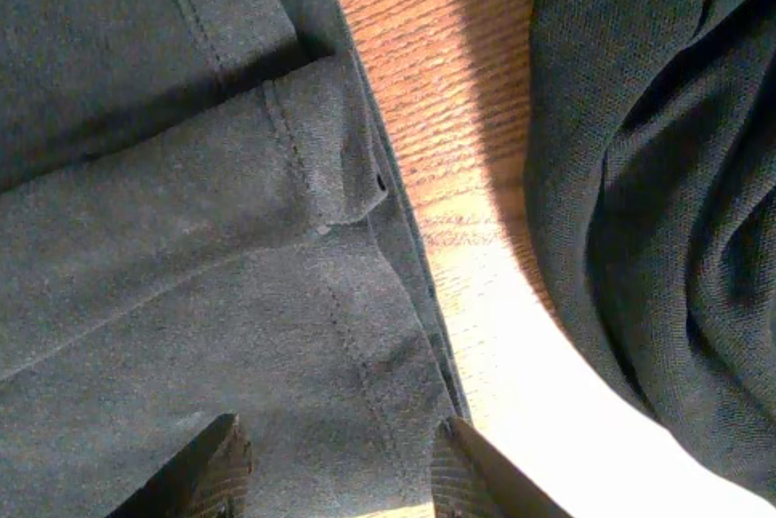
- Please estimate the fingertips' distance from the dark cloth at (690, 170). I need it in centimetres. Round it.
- 11 cm
